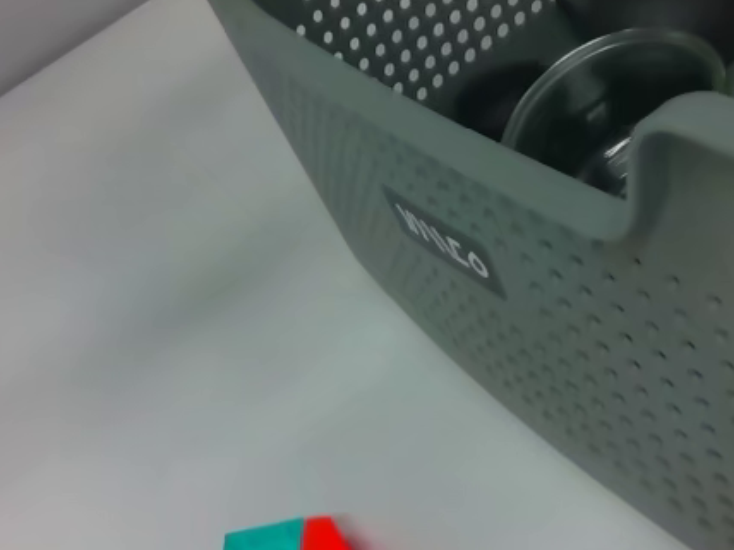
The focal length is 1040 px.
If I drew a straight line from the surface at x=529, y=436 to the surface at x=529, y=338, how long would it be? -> ~0.084 m
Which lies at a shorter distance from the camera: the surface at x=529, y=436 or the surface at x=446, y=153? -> Pretty sure it's the surface at x=446, y=153.
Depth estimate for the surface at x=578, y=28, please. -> Looks like 0.472 m.
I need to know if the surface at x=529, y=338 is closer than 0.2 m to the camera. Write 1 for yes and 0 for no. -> 0
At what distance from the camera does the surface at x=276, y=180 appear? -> 0.537 m, roughly.
